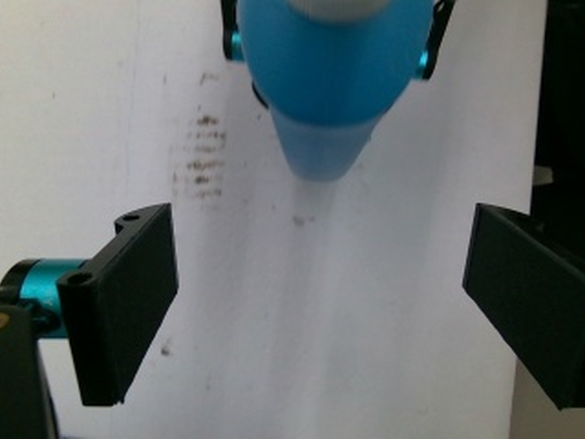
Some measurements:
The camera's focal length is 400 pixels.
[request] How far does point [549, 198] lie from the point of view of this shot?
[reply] Approx. 39.6 cm
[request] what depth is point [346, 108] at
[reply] Approx. 11.3 cm
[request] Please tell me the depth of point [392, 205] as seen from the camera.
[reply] Approx. 29.0 cm
